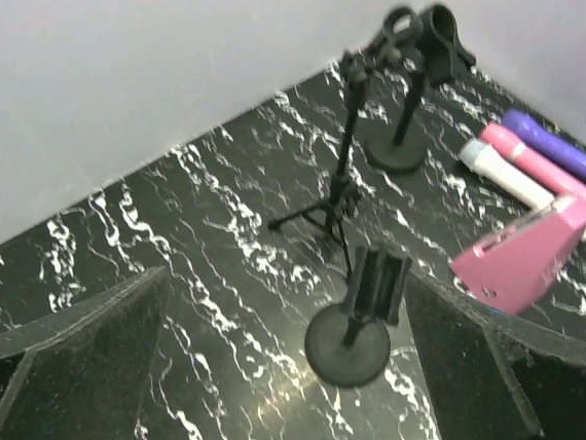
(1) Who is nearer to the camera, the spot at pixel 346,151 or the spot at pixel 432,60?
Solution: the spot at pixel 346,151
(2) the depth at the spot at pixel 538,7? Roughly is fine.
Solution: 72 cm
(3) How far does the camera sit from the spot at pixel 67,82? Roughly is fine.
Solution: 52 cm
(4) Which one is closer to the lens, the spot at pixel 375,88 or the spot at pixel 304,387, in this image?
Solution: the spot at pixel 304,387
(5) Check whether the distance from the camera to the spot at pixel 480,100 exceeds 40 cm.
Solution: yes
